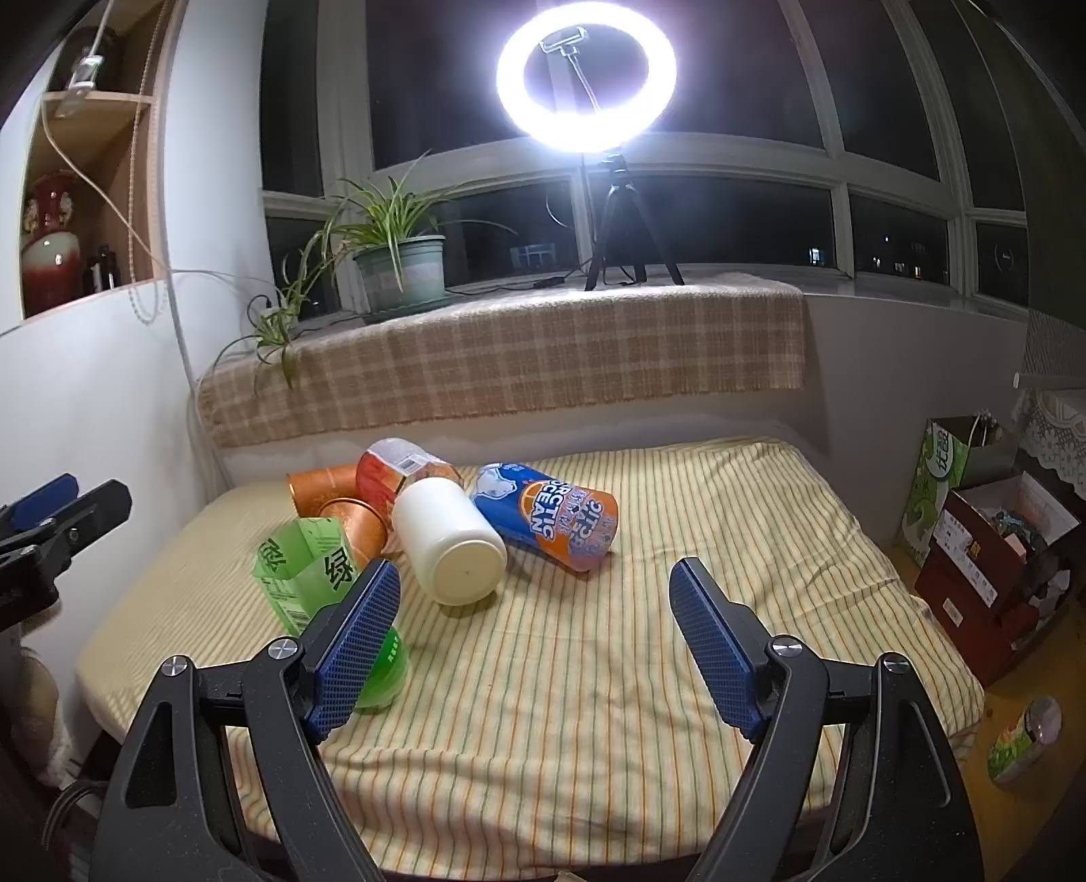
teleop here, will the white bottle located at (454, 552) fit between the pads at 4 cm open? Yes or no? no
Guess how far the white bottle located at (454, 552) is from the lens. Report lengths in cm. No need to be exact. around 28 cm
